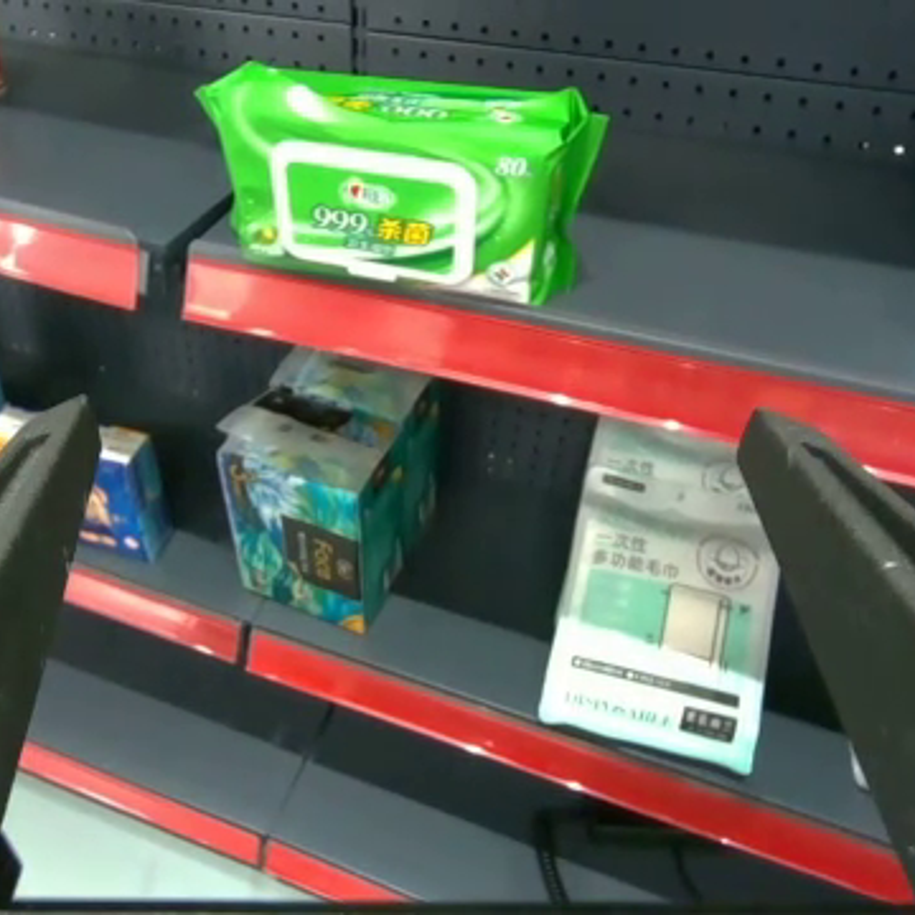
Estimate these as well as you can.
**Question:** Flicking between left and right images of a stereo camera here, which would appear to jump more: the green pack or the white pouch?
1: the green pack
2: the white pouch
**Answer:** 1

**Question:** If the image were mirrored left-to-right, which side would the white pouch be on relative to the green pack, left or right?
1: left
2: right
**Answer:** 1

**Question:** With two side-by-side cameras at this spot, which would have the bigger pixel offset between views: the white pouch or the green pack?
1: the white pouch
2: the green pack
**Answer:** 2

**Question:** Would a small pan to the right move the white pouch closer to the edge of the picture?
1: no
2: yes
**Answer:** 1

